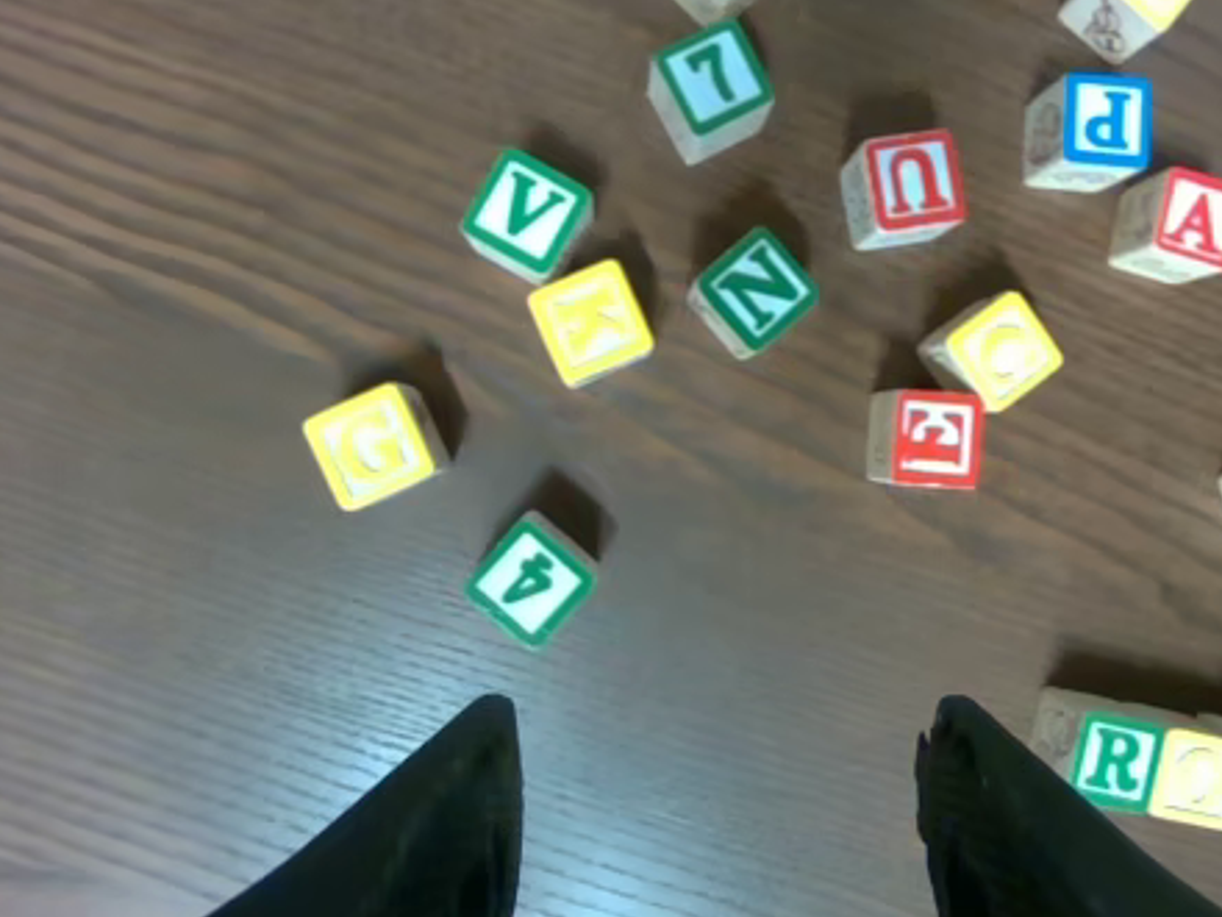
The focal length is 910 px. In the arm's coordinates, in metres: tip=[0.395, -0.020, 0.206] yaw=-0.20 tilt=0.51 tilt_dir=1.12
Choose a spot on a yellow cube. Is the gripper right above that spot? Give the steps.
Yellow cube: pixel (587, 307)
Spot straight below the gripper: (625, 549)
Gap right in the picture ~ -0.015 m
Gap up in the picture ~ 0.077 m
Picture right, in the arm's axes = (cos(yaw), sin(yaw)) = (cos(-0.20), sin(-0.20)) = (0.980, -0.199)
Picture up, in the arm's axes = (-sin(yaw), cos(yaw)) = (0.199, 0.980)
Move = gap right * picture right + gap up * picture up = -0.015 * (0.980, -0.199) + 0.077 * (0.199, 0.980) = (0.001, 0.078) m
Goal = tip + move = (0.395, -0.020) + (0.001, 0.078) = (0.396, 0.058) m
Distance to move = sqrt(0.001**2 + 0.078**2) = 0.078 m
Lined up (within 0.02 m)? 0.078 >= 0.02, so no
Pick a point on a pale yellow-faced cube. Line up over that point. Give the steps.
Pale yellow-faced cube: pixel (990, 354)
Spot straight below the gripper: (625, 549)
Gap right in the picture ~ 0.113 m
Gap up in the picture ~ 0.065 m
Picture right, in the arm's axes = (cos(yaw), sin(yaw)) = (cos(-0.20), sin(-0.20)) = (0.980, -0.199)
Picture up, in the arm's axes = (-sin(yaw), cos(yaw)) = (0.199, 0.980)
Move = gap right * picture right + gap up * picture up = 0.113 * (0.980, -0.199) + 0.065 * (0.199, 0.980) = (0.124, 0.041) m
Goal = tip + move = (0.395, -0.020) + (0.124, 0.041) = (0.519, 0.021) m
Distance to move = sqrt(0.124**2 + 0.041**2) = 0.131 m
Lined up to begin with (within 0.02 m)? 0.131 >= 0.02, so no
